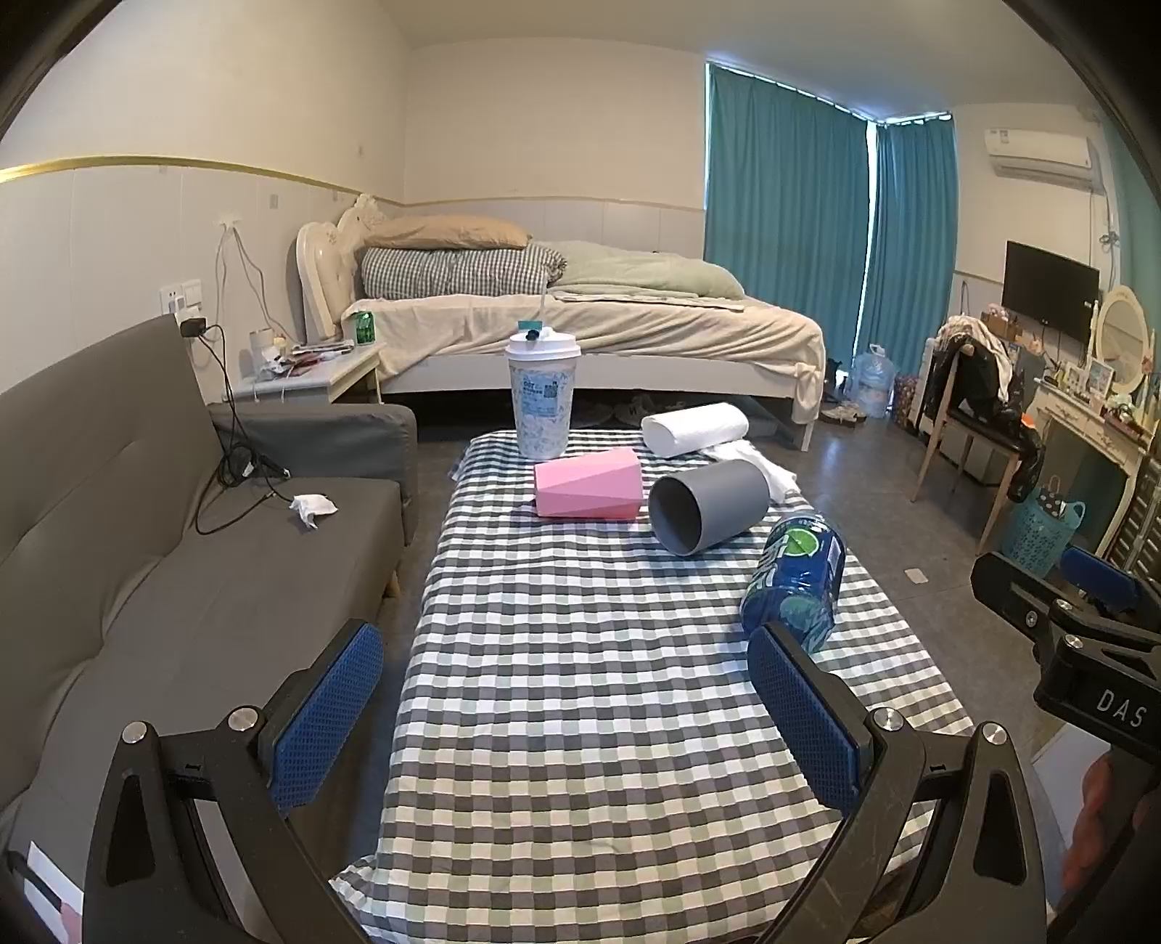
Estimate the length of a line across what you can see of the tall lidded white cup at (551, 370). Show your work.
Real span ≈ 7.4 cm
Edges: (510, 376), (575, 367)
Apparent span = √((575 − 510)² + (376 − 367)²) = 66 px
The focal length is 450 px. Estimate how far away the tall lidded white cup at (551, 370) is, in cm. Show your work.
Depth = focal length × real span ÷ apparent span = 450 × 7.4 ÷ 66 = 50.5 cm
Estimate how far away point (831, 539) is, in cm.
29.5
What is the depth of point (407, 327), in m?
1.503
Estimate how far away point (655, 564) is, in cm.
37.2
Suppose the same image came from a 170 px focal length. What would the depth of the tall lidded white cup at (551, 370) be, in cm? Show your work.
Depth = focal length × real span ÷ apparent span = 170 × 7.4 ÷ 66 = 19.1 cm
